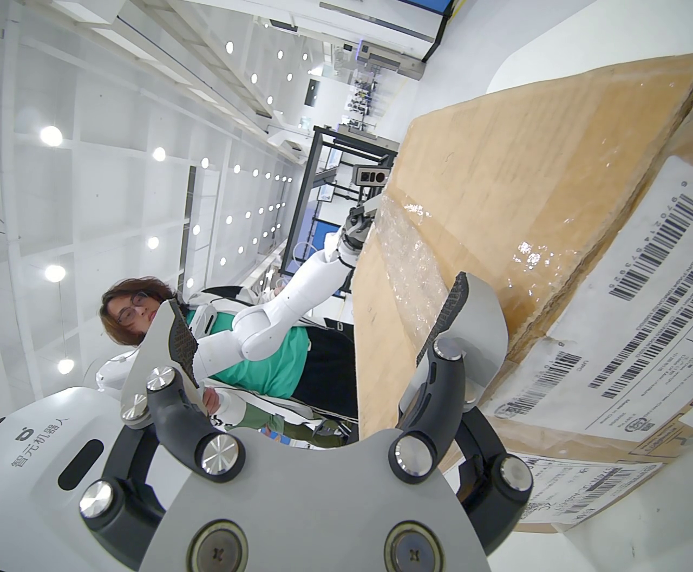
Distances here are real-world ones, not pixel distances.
**Question:** How far are the spot at <549, 170> and the spot at <151, 197> from each other? Tell me briefly.
**Answer:** 457 cm or so.

**Question:** distance from camera to the spot at <580, 45>? Tell me briefly.
**Answer:** Estimated at 26 cm.

**Question:** Estimate how far from the lens the spot at <48, 380> is. Tell me briefly.
**Answer:** I'd say 279 cm.

**Question:** quick check: the spot at <151, 197> or the spot at <515, 190> closer to cam? Tell me briefly.
**Answer:** Should be the spot at <515, 190>.

**Question:** Give me the range from the camera to the spot at <549, 170>. Tell me briefly.
**Answer:** It's 9 cm away.

**Question:** How far is the spot at <382, 13> from where the picture was taken? Tell me briefly.
**Answer:** About 347 cm.

**Question:** Depth estimate for the spot at <143, 205>, please. Tell me briefly.
**Answer:** 356 cm from the camera.

**Question:** Estimate the distance that separates the spot at <515, 190> and the spot at <580, 45>. Tell me briefly.
**Answer:** Around 36 cm.

